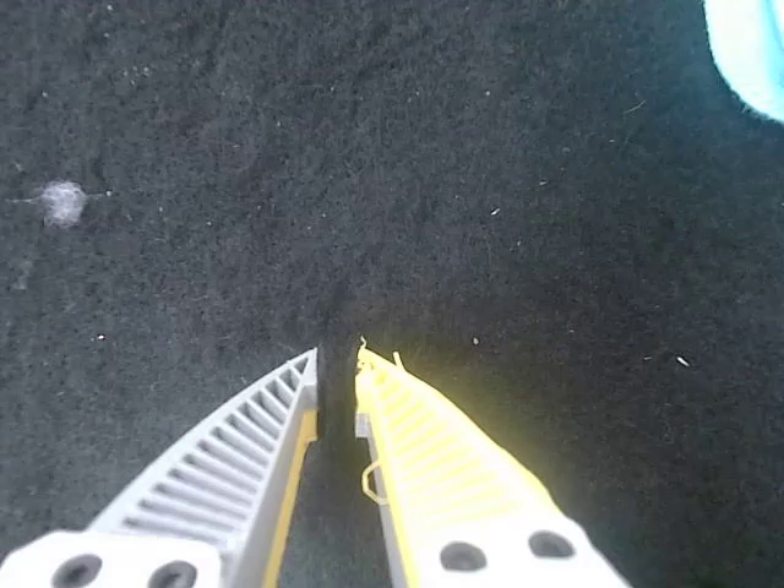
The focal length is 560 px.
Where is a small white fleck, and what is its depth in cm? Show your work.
Location: (61, 200)
Endpoints: (64, 181), (64, 226)
Size in the image = 226 − 181 = 45 px
True size ≈ 1.1 cm
Depth = focal length × true size / size in the image = 560 × 1.1 / 45 = 13.7 cm
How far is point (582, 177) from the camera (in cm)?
14.0
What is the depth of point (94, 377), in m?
0.138
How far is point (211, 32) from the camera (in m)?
0.144
